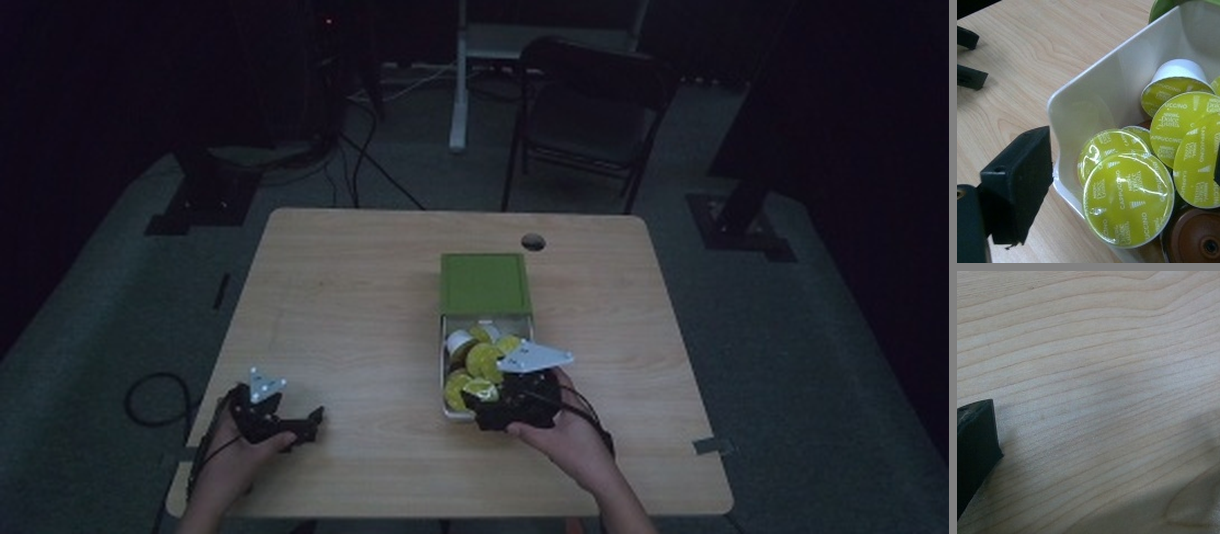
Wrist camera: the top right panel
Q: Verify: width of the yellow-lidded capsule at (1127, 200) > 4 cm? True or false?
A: True
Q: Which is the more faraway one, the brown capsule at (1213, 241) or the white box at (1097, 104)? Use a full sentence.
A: Comparing the white box at (1097, 104) and the brown capsule at (1213, 241), the more distant object is the white box.
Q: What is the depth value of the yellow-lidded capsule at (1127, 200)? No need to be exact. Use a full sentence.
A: Seen from the camera, the yellow-lidded capsule at (1127, 200) lies at a depth of 13 cm.
